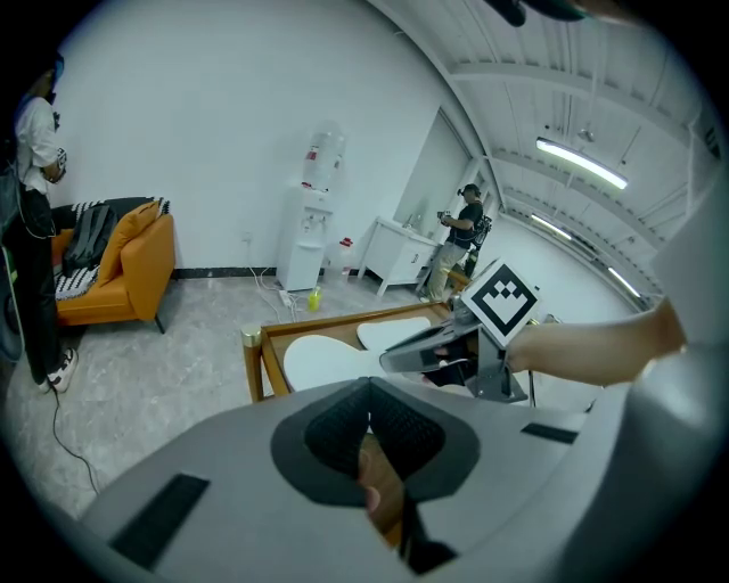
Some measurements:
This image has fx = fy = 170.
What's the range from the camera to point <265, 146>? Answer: 897 millimetres
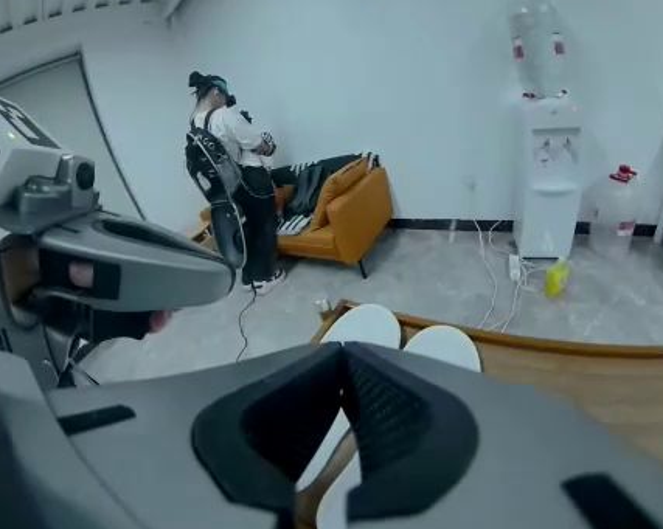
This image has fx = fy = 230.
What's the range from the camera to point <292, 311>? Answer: 1456 millimetres
